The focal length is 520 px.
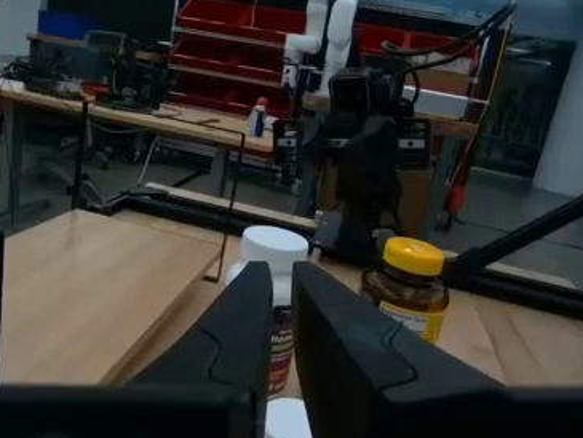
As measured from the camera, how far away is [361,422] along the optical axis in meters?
0.07

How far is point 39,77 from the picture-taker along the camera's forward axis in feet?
8.60

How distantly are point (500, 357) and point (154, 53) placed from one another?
11.481 ft

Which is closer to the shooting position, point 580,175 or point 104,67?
point 104,67

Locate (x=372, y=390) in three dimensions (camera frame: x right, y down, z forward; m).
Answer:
(0.010, 0.021, 0.065)

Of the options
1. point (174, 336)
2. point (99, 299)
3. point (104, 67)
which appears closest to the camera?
point (99, 299)

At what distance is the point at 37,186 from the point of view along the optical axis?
10.523 ft

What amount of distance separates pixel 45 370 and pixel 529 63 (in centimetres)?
504.7

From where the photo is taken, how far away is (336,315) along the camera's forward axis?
0.08m

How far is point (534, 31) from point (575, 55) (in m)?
0.40

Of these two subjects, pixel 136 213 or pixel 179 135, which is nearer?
pixel 136 213

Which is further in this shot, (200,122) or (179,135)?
(200,122)

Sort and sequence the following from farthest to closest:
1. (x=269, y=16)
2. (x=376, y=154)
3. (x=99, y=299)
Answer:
(x=269, y=16)
(x=376, y=154)
(x=99, y=299)

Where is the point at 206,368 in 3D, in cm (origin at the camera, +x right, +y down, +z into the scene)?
(-1.0, 1.8, 6.3)

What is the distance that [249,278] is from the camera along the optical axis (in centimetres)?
9.5

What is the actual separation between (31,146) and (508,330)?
316.0 centimetres

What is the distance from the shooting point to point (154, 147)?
3.31 metres

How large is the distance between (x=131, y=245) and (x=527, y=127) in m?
4.79

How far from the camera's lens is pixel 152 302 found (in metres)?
0.44

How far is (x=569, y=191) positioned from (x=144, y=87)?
147.38 inches

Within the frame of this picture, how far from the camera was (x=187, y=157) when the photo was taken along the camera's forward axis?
3682 millimetres

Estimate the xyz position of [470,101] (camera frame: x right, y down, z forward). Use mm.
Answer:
(843, -561, 2529)

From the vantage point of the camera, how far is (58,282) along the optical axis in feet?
1.43
